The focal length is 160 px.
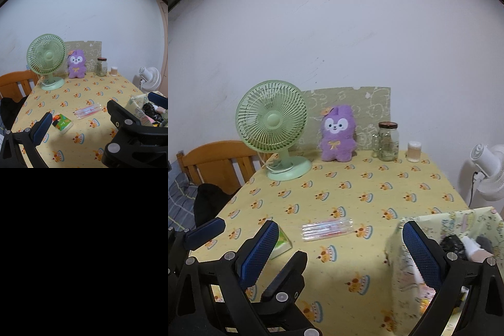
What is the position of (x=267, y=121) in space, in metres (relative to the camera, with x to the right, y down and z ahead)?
(-0.186, -0.127, 0.393)

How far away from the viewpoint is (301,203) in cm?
40.9

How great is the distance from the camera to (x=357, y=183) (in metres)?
0.471

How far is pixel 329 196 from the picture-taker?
42.9cm

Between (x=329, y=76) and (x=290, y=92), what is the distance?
26.5 cm

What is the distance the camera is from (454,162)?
26.45 inches

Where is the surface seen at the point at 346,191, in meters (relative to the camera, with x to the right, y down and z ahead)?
(0.028, 0.064, 0.442)

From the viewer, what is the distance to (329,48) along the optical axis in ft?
1.719

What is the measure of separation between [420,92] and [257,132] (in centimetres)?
64.1

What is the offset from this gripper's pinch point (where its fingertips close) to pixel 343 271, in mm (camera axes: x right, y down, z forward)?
(7, 129, 100)

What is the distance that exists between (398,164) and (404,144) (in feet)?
0.542

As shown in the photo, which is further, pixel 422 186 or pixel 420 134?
pixel 420 134

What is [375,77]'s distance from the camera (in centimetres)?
56.6

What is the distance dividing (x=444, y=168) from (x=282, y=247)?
32.02 inches

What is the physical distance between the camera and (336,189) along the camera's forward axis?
1.493 feet

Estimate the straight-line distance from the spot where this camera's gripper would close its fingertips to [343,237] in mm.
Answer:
196

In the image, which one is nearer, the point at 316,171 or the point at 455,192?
the point at 455,192

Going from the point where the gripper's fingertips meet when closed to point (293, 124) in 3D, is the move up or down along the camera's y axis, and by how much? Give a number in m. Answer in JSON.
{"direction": "up", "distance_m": 0.173}

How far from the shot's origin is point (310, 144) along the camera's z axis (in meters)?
0.727

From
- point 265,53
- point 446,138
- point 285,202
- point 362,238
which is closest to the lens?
point 362,238

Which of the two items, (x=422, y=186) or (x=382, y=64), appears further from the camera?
(x=382, y=64)

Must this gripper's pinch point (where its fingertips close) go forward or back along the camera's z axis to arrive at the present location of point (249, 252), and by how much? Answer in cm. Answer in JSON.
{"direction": "back", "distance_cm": 5.6}

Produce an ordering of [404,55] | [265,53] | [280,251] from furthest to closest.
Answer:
[265,53] > [404,55] > [280,251]

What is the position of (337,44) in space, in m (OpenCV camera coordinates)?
(0.004, -0.511, 0.514)

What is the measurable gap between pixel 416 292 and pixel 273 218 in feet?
1.140

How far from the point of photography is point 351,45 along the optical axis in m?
0.510

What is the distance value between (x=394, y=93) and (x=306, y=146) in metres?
0.459
